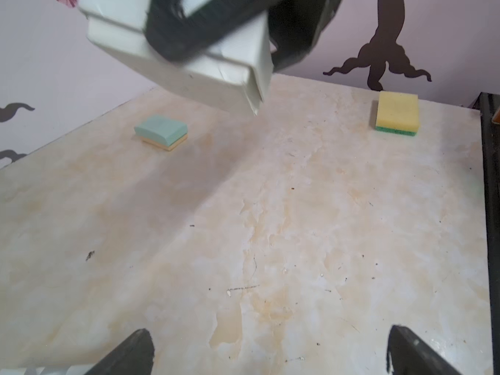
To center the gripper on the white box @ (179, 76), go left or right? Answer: Left
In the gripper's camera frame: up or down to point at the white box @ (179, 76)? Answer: Up
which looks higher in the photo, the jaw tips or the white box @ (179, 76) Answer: The white box @ (179, 76)
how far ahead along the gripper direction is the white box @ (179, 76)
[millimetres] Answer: Approx. 59 mm
